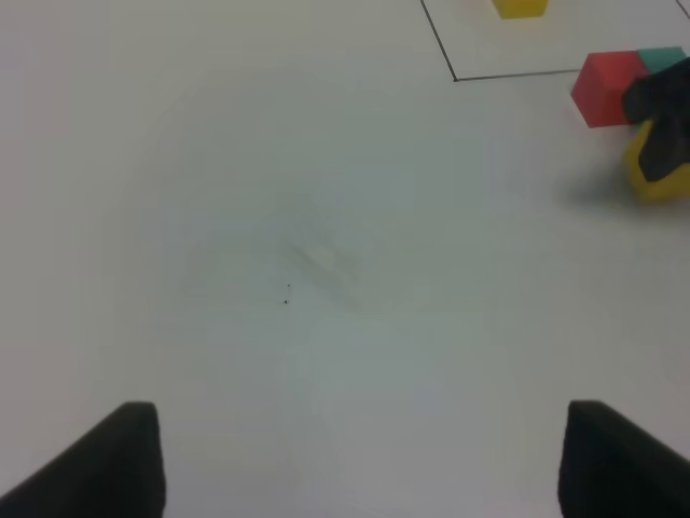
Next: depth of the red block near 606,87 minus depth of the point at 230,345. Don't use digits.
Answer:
Ten centimetres
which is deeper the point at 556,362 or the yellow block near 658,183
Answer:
The yellow block near 658,183
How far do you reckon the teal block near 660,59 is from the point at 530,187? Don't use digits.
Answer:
Fifteen centimetres
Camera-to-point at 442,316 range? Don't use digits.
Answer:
Forty centimetres
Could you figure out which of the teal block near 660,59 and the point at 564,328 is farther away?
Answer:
The teal block near 660,59
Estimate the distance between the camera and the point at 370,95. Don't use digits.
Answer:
Fifty centimetres
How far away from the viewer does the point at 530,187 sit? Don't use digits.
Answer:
Forty-six centimetres
